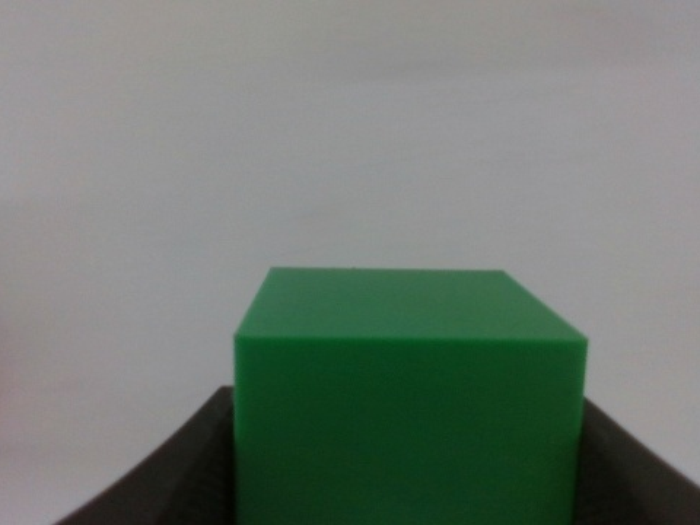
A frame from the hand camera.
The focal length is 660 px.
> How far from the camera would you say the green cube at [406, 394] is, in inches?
4.2 inches
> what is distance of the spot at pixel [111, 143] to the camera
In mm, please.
249 millimeters
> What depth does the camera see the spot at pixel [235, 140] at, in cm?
25.4 centimeters
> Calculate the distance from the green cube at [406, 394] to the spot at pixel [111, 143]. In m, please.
0.185 meters
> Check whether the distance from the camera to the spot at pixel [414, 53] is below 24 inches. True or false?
True
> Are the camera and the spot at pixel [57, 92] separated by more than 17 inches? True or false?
False
